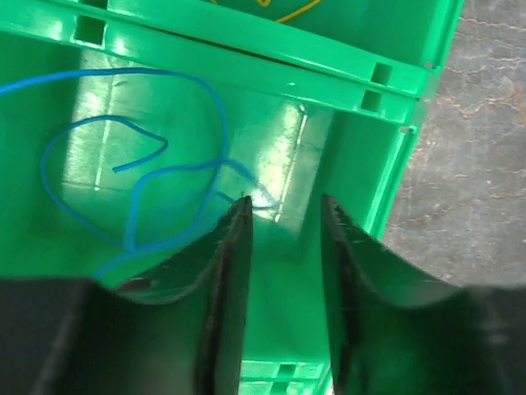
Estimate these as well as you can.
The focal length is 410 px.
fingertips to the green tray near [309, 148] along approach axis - 6.3 cm
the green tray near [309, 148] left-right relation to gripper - right
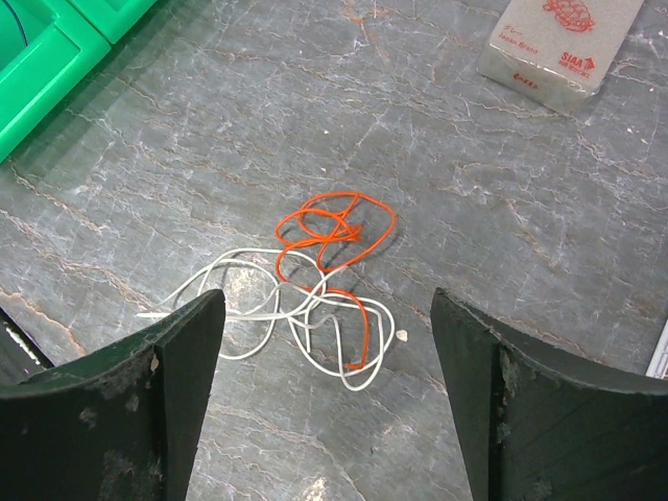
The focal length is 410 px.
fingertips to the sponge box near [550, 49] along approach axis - 15.9 cm
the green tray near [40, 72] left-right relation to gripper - left
